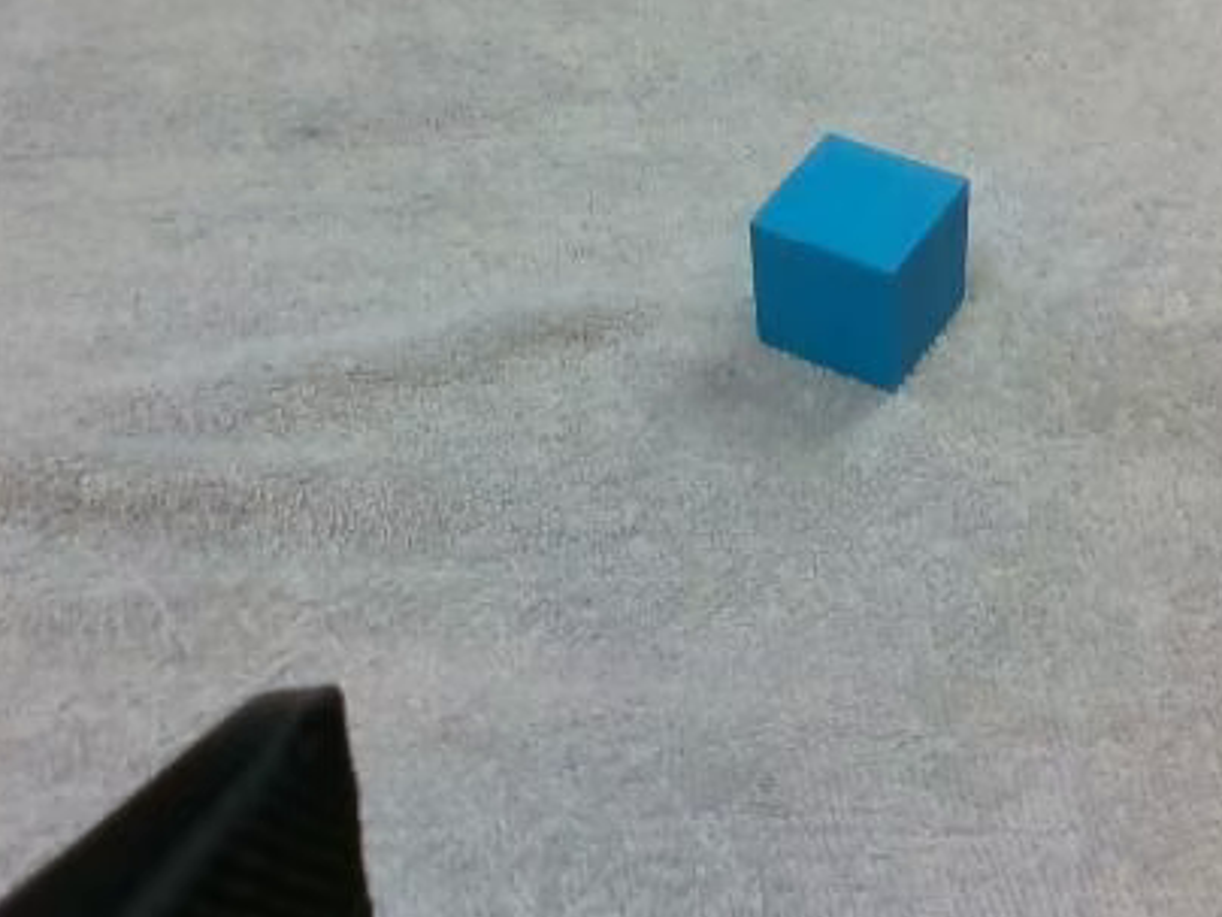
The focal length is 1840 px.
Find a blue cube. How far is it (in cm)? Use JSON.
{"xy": [860, 258], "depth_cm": 41.9}
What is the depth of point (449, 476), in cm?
42.6
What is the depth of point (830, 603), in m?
0.395
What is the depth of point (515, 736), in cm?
37.5
